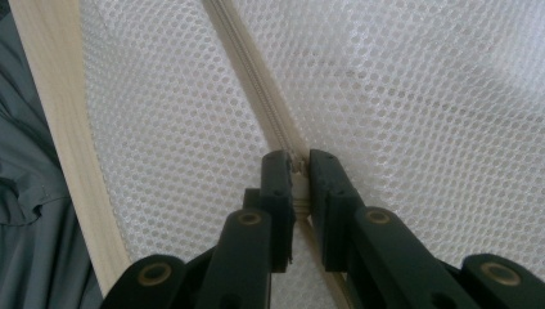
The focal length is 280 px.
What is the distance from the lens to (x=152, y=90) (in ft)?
0.406

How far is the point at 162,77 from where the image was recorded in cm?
12.4

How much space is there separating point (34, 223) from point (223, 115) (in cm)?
20.0

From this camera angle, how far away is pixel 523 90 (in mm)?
129

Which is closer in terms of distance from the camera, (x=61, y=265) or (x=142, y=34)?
(x=142, y=34)

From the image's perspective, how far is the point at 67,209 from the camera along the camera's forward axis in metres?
0.197

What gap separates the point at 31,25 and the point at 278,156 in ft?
0.566

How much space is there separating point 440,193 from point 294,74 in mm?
87

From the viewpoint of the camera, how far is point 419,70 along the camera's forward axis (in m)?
0.130

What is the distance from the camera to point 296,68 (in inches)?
5.17

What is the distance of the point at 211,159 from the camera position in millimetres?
109

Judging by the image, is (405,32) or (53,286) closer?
(405,32)

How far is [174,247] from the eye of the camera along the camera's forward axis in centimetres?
11.3

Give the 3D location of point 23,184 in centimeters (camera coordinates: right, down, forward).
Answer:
(-17.8, 2.2, 19.9)

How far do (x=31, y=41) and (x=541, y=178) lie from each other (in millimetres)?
273

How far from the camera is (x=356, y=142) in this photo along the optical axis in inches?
5.10

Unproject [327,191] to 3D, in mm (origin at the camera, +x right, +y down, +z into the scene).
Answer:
(15, 10, 75)

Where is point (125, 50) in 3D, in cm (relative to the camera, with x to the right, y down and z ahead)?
(-7.5, -5.3, 14.3)

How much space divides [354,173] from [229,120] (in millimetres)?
60

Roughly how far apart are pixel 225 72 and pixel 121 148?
6.6 centimetres

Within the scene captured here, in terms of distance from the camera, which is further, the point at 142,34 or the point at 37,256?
the point at 37,256
